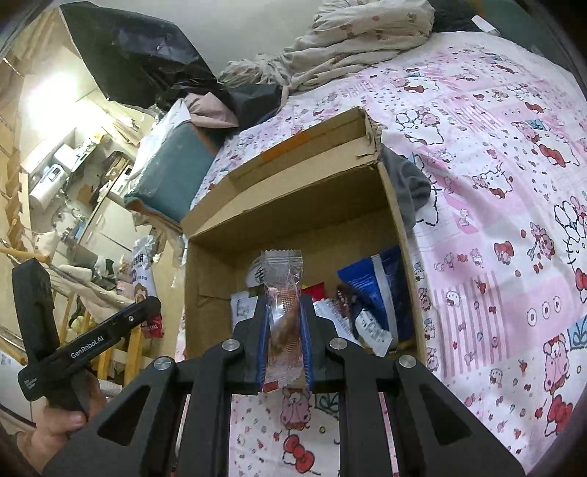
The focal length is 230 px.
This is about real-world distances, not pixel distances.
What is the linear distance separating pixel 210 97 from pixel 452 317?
1.129 meters

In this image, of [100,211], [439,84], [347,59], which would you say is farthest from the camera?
[100,211]

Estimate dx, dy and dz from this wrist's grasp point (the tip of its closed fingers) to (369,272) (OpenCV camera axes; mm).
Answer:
(88, -7, 97)

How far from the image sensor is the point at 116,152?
7.300ft

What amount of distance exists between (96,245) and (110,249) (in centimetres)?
18.6

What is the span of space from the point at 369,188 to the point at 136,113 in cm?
365.0

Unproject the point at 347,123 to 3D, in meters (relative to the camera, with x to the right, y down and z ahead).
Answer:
(0.101, -0.194, 0.316)

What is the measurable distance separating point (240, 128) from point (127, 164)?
246.8cm

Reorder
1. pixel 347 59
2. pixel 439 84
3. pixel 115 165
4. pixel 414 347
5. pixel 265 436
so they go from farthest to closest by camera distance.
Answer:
pixel 115 165, pixel 347 59, pixel 439 84, pixel 265 436, pixel 414 347

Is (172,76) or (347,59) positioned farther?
(172,76)

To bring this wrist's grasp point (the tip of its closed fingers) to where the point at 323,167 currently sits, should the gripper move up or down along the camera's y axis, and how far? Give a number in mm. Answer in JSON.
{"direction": "up", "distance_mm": 122}

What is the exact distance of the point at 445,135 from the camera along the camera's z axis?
279 mm

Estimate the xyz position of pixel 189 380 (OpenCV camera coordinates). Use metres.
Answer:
(-0.032, 0.046, 0.062)

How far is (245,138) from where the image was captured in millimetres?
775

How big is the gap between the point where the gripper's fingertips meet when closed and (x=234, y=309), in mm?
226

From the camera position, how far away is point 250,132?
78.0 cm

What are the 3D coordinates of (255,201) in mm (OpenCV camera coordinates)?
(-35, -51, 266)

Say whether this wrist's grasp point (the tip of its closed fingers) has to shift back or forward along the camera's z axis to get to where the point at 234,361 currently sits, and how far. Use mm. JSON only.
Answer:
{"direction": "back", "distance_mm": 58}

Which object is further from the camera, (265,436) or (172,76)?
(172,76)

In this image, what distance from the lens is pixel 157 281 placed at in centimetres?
178.3

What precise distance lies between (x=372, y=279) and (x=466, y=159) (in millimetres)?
243

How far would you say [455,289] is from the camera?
19.9cm

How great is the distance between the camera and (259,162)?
406 mm

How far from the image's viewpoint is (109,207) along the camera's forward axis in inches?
81.18

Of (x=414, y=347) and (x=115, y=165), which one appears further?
(x=115, y=165)

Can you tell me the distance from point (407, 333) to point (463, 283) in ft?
0.290

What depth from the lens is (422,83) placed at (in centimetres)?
36.4
